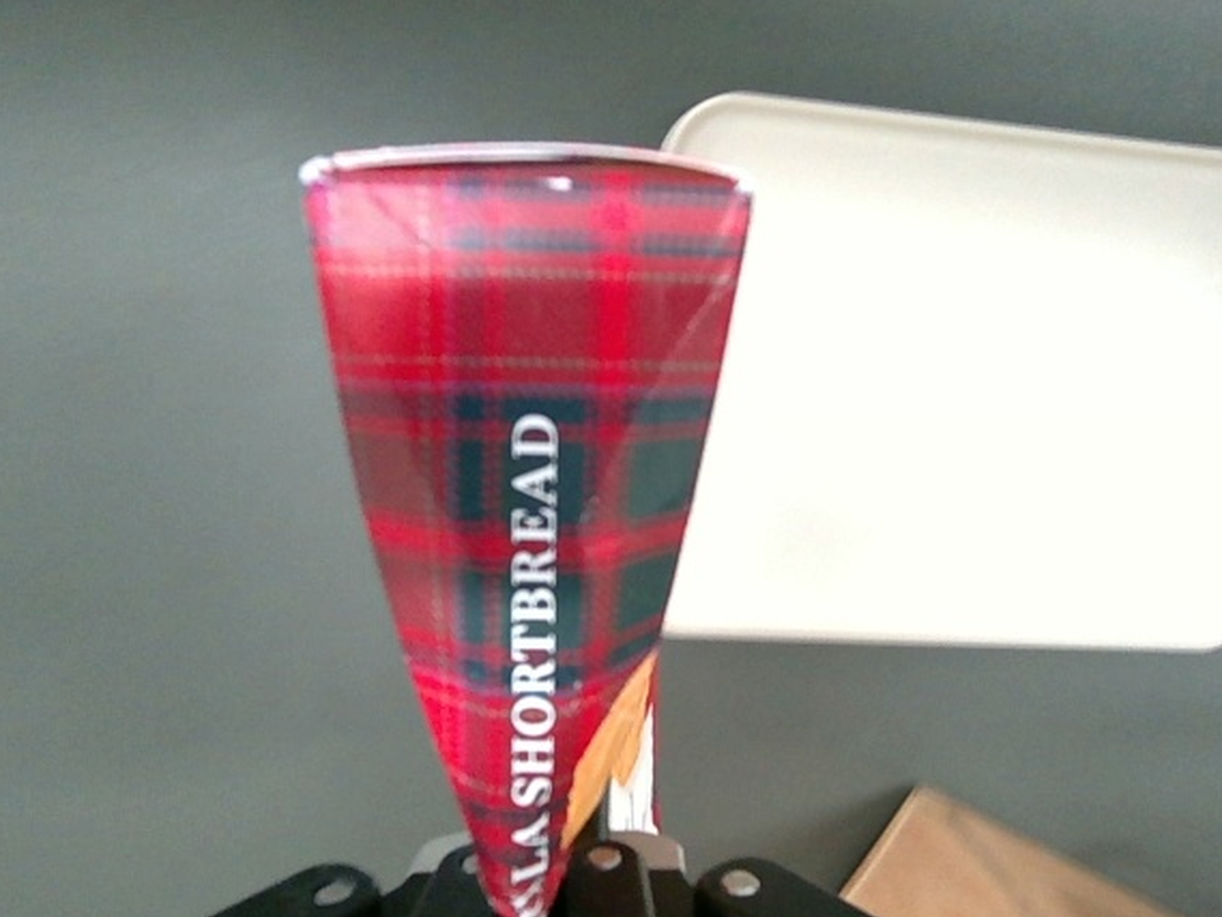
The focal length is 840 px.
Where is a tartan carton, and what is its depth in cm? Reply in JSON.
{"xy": [525, 490], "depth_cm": 7.7}
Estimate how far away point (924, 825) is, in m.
0.487
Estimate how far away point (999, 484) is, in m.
0.452
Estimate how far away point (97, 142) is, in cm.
36.4
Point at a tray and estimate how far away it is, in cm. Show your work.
Pixel: (997, 383)
Opposite edges: (971, 643), (985, 124)
Span in pixels = √((985 − 971)² + (643 − 124)²) = 519 px
Physical span ≈ 27.4 cm
Distance from the camera = focal length × physical span ÷ span in pixels = 840 × 27.4 ÷ 519 = 44.3 cm
